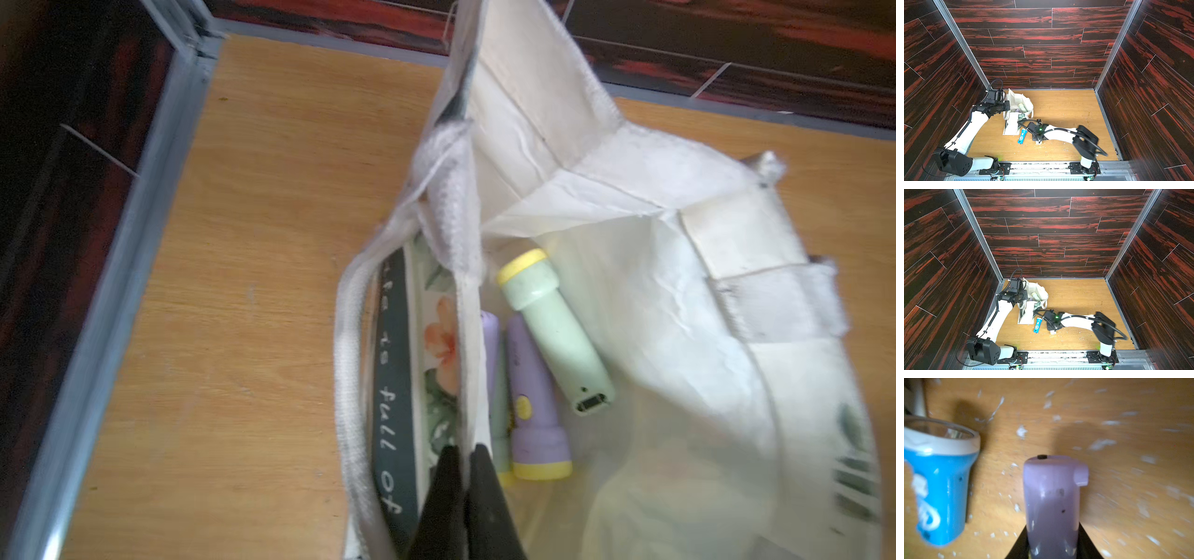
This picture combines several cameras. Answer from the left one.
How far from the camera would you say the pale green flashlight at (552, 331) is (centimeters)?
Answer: 22.9 centimeters
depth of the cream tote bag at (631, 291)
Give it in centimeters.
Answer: 19.0 centimeters
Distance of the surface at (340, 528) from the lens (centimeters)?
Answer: 27.7 centimeters
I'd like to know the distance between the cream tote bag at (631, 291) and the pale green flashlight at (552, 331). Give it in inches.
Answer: 2.4 inches
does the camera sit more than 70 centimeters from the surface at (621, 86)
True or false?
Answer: False
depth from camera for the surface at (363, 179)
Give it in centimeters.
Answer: 35.5 centimeters
